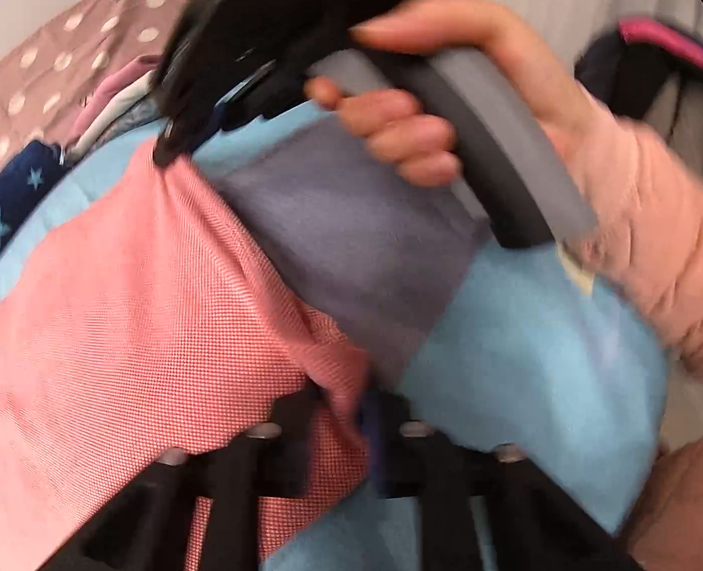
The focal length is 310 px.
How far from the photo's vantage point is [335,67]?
100 millimetres

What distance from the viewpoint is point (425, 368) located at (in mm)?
130

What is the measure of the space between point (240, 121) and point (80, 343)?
6.18 inches

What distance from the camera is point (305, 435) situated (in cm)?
8.1

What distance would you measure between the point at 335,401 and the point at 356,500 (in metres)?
0.043

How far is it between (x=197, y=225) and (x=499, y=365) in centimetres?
16.6

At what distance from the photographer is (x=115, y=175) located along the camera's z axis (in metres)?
0.213

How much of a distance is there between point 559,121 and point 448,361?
0.355 feet

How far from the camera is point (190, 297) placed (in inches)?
5.33

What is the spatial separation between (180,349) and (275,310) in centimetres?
5.0

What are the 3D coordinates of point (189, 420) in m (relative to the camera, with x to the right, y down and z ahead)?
(-0.066, 0.055, 0.106)

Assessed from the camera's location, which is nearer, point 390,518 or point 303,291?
point 390,518

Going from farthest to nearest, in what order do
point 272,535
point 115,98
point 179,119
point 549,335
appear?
1. point 115,98
2. point 549,335
3. point 179,119
4. point 272,535

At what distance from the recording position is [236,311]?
0.427ft

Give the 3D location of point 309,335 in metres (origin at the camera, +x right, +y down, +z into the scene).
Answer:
(-0.017, 0.021, 0.128)

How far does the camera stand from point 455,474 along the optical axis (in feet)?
0.201

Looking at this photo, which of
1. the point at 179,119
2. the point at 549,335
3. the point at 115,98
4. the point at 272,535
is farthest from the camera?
the point at 115,98

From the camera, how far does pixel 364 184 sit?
0.189 m

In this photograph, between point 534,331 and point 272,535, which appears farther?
point 534,331

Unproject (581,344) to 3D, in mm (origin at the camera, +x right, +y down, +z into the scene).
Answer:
(124, 31, 132)

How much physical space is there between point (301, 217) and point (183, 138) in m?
0.082

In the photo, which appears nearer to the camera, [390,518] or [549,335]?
[390,518]

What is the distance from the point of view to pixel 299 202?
181 millimetres
